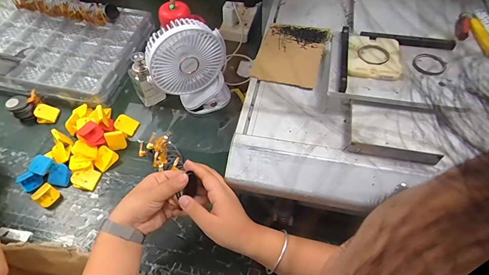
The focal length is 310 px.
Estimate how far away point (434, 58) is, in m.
0.468
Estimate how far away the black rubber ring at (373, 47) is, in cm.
46.6
